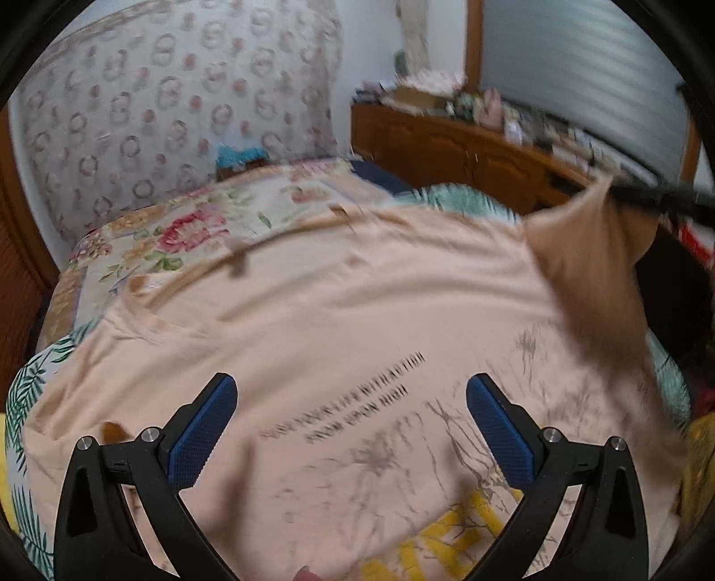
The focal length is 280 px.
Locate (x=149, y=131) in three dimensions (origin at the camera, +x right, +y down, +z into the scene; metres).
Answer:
(-1.176, -0.994, 1.048)

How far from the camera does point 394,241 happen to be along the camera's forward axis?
25.1 cm

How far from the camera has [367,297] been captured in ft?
0.657

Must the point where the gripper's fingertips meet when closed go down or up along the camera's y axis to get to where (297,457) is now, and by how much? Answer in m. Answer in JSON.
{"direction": "down", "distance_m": 0.044}

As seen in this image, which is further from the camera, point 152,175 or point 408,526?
point 152,175

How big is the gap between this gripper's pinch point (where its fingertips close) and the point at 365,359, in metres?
0.035

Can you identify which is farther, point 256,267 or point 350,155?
point 350,155

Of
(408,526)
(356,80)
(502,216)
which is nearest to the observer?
(408,526)

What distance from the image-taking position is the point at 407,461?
0.122 m

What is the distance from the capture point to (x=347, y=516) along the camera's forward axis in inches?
4.00

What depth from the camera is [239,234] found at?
28.66 inches

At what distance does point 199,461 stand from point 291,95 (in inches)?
74.73

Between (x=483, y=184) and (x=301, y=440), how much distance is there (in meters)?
1.325

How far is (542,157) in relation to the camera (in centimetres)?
83.0

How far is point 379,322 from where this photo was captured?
0.185m

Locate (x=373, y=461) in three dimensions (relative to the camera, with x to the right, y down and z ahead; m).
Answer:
(0.011, 0.080, 0.122)

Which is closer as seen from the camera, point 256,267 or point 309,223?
point 256,267

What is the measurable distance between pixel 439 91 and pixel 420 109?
0.556ft

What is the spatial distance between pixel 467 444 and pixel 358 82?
212.2 centimetres

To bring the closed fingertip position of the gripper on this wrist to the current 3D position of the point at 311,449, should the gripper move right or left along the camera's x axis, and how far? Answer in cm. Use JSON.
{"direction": "left", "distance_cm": 2.0}

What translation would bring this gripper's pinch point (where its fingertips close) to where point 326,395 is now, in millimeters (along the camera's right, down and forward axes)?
(-13, 17, 17)

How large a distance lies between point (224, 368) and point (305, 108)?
184.7 cm

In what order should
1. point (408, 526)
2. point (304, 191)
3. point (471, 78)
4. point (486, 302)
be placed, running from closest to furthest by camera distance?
point (408, 526), point (486, 302), point (304, 191), point (471, 78)

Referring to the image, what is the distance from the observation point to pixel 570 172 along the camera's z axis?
30.12 inches

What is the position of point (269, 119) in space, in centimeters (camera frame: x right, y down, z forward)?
(-51.7, -114.1, 140.7)

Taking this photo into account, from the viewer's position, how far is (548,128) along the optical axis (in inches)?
36.43

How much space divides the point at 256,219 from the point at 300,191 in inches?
8.81
